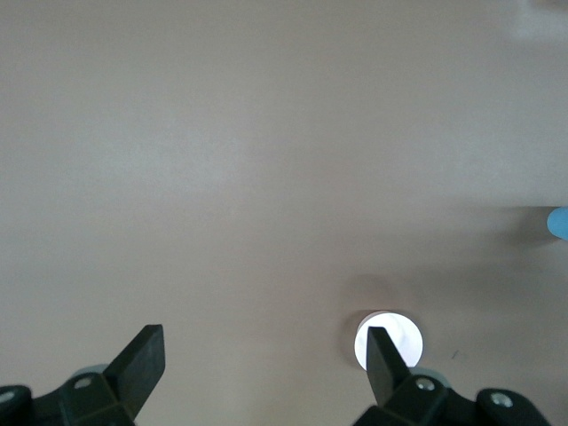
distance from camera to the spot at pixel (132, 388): 4.8 inches
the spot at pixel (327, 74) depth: 23.7 inches
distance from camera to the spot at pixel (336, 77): 23.7 inches
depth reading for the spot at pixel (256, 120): 24.1 inches
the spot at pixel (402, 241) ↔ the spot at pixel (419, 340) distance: 7.0 inches
